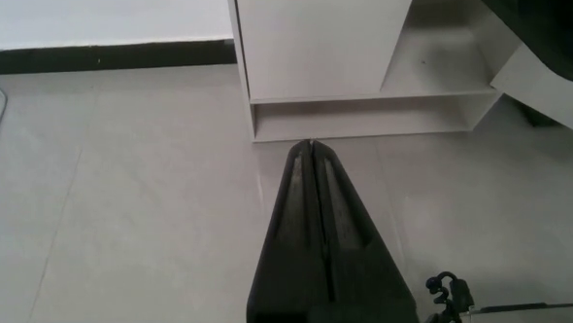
What's the z-distance of the spot at (252,244) from the camera in cm? around 54.1 centimeters
Which is nearer in depth, the spot at (292,117) or the spot at (502,85)? the spot at (502,85)
Give me the range from the camera to the spot at (226,180). In cm, please. around 60.2 centimeters
Tell me the distance from the camera to the spot at (168,185). In cm, please. around 59.2 centimeters
Could you estimate how far the spot at (470,31) is from the camera in cm? around 61.2 centimeters
What's the range from the camera to the spot at (412,49) in cm? around 59.8 centimeters
